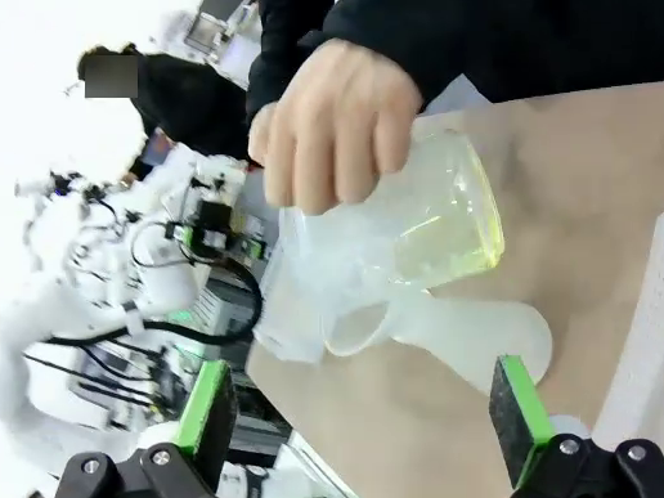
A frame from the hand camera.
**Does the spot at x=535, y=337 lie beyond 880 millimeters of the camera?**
No.

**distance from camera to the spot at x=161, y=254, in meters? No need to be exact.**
About 0.75 meters.

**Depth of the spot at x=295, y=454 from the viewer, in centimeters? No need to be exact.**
About 97 centimeters.

